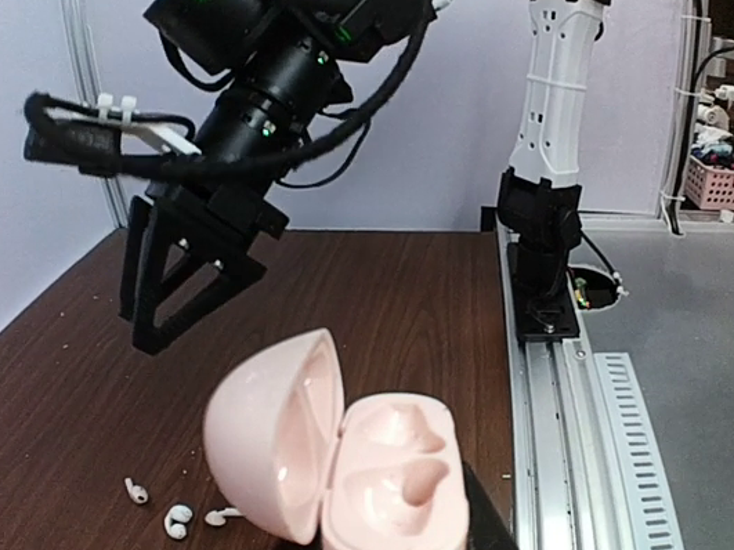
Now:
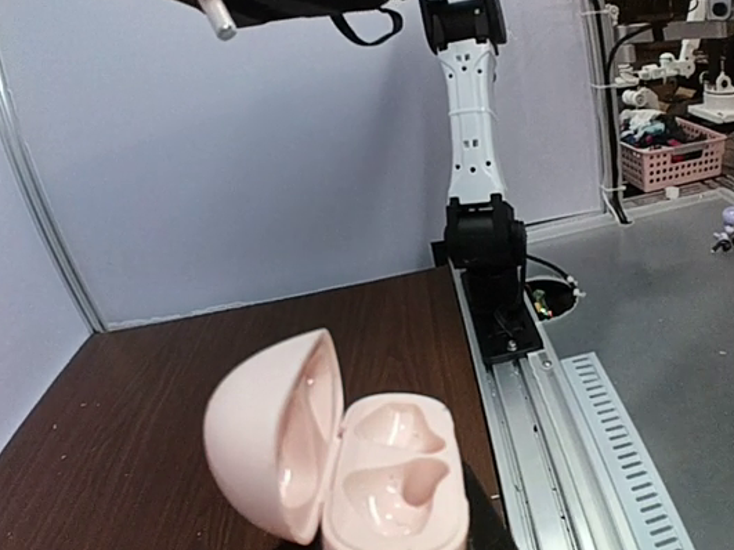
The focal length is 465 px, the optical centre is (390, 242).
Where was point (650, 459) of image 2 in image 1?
[664, 473]
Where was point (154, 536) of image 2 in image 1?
[144, 446]
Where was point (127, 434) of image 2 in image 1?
hidden
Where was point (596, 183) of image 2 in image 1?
[657, 187]
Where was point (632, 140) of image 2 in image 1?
[698, 154]
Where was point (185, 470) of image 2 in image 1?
[190, 384]
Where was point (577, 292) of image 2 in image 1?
[620, 289]
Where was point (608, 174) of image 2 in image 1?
[671, 182]
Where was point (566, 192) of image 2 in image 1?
[625, 189]
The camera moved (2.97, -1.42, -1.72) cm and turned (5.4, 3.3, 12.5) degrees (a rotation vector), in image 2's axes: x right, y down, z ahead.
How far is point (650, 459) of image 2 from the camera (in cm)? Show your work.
In image 1: (664, 473)
Lens distortion: too large to triangulate
Estimated depth ≈ 31.7 cm
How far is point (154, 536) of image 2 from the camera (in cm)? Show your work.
In image 1: (144, 446)
Lens distortion: too large to triangulate
Estimated depth ≈ 34.7 cm
